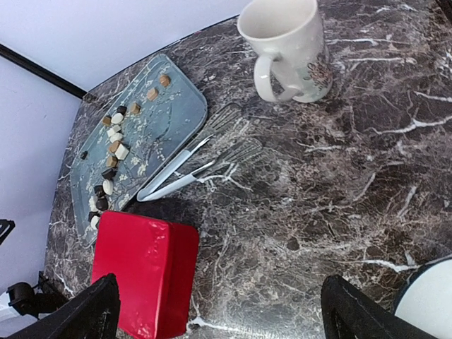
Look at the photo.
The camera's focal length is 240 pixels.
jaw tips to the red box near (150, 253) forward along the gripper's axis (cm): 16.5
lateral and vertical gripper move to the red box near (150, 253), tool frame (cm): left by 9.5; down by 14.7
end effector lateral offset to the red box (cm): left by 9.5
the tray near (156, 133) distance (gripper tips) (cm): 41.3
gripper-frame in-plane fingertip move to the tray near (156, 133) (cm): left by 12.7; down by 4.9
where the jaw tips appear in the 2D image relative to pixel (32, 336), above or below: above
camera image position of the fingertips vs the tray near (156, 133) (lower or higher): lower
